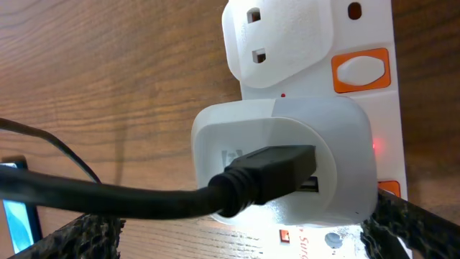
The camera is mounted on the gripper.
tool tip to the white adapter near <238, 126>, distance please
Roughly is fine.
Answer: 4 cm
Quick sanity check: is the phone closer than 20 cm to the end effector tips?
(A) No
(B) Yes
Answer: A
